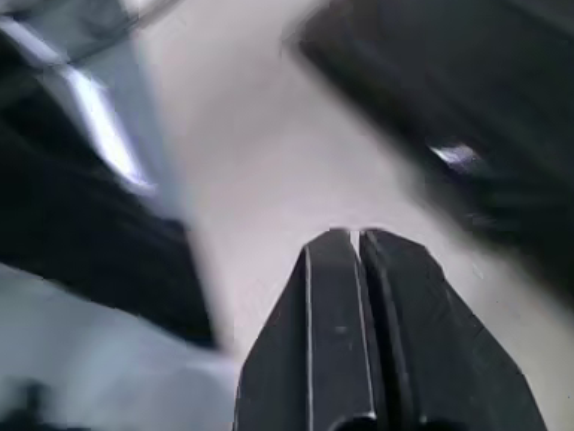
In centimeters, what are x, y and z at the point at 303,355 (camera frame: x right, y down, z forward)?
(0.2, 1.5, 6.5)

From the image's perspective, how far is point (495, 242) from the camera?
159 millimetres

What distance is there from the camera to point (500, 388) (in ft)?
0.207

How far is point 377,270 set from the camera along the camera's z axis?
0.077 metres

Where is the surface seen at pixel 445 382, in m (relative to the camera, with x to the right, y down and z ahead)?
(0.016, 0.017, 0.061)

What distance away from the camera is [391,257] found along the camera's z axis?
0.259 ft

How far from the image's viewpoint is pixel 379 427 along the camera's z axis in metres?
0.060

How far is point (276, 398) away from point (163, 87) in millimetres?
264

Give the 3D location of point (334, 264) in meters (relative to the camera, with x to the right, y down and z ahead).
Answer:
(0.006, 0.006, 0.078)

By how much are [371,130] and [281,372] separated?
14.9 cm

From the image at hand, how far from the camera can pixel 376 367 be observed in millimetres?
64

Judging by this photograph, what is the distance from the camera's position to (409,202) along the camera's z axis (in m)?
0.181

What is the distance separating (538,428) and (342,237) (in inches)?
1.38

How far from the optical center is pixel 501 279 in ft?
0.508

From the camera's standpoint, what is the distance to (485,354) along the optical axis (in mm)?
66
